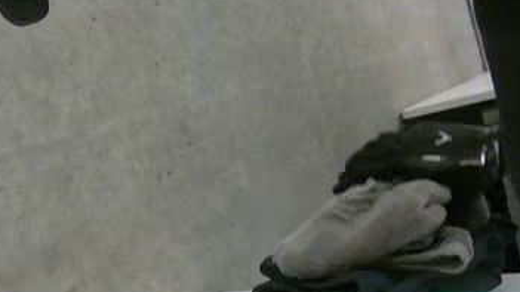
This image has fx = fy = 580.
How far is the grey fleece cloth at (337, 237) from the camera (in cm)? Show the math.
Physical span ≈ 19.5 cm
Endpoints: (278, 267), (440, 186)
Apparent span = √((440 - 278)² + (267 - 186)²) = 181 px
Depth = focal length × physical span / apparent span = 580 × 19.5 / 181 = 62.5 cm
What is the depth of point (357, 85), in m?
1.53
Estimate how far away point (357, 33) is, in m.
1.58
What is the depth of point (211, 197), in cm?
100.7
